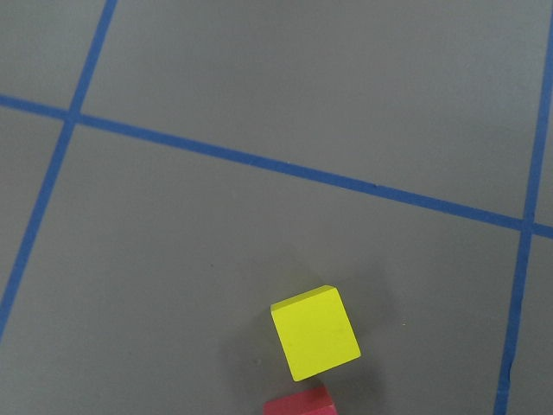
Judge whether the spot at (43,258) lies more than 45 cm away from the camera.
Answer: no
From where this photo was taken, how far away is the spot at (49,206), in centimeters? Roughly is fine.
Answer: 33 cm
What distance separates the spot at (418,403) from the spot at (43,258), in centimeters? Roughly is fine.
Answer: 32 cm
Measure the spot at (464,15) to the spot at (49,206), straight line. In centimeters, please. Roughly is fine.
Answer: 40 cm
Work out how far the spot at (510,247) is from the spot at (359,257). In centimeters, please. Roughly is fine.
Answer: 13 cm
